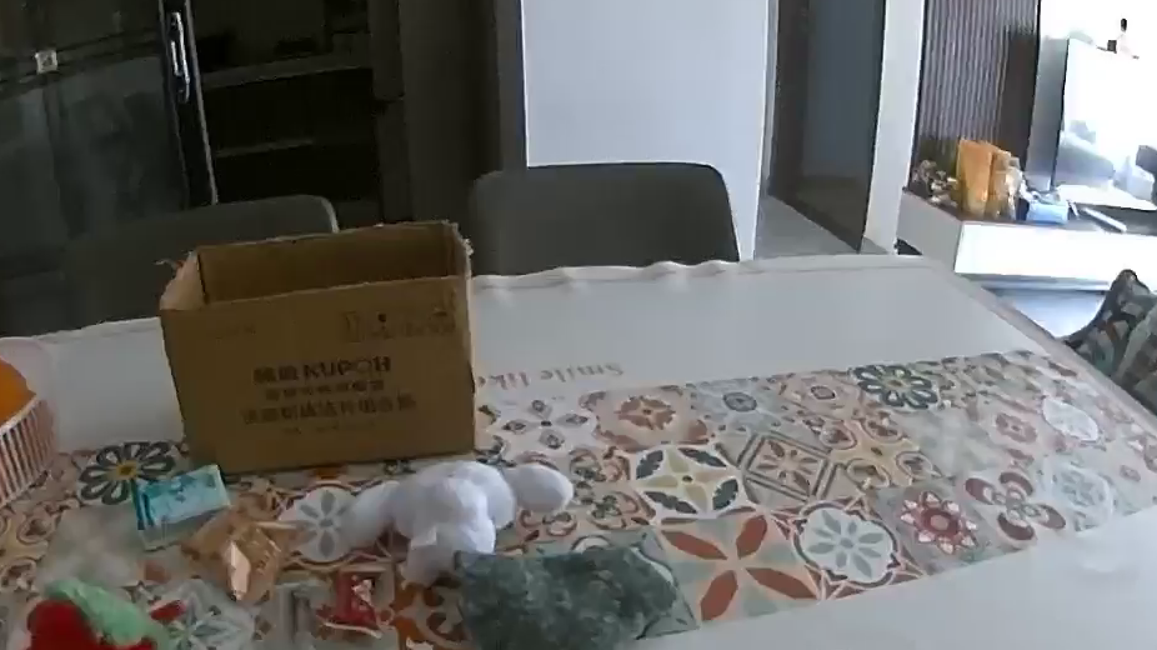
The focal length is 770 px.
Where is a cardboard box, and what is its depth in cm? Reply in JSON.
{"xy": [306, 350], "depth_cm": 55.7}
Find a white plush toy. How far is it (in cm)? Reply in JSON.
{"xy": [452, 508], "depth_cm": 47.7}
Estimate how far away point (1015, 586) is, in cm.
45.0
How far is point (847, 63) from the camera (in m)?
2.880
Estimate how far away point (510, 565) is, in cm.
46.6
